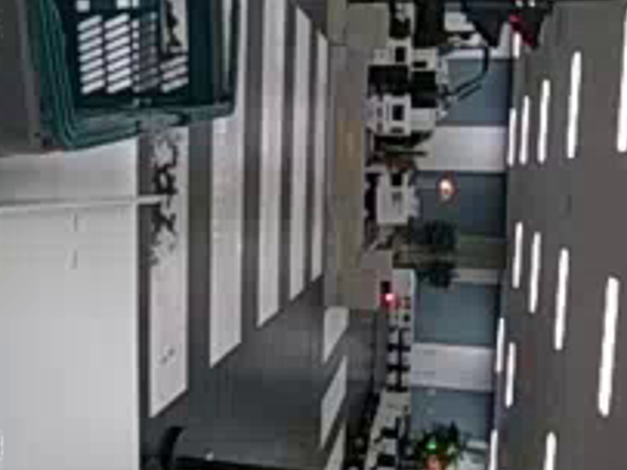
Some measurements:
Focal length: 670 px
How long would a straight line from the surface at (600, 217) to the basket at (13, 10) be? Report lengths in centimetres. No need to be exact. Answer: 728 centimetres
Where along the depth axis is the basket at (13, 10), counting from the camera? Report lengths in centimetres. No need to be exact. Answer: 28 centimetres
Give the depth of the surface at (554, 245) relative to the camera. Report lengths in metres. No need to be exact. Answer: 9.24 metres
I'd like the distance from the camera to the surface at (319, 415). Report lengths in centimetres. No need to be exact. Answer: 699 centimetres
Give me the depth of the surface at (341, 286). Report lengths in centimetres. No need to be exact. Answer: 694 centimetres
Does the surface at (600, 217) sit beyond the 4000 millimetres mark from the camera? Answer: yes
